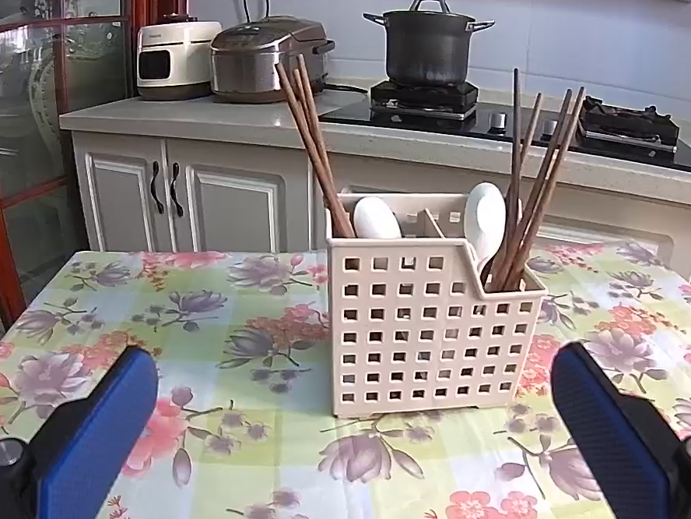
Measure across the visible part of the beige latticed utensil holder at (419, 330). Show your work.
Actual span ≈ 15.9 cm
Edge pixels: (433, 195), (441, 408)
Apparent span = sqrt((441 - 433)^2 + (408 - 195)^2) = 213 px
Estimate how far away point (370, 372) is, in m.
0.316
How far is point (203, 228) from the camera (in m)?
1.082
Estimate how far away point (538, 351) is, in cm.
41.2
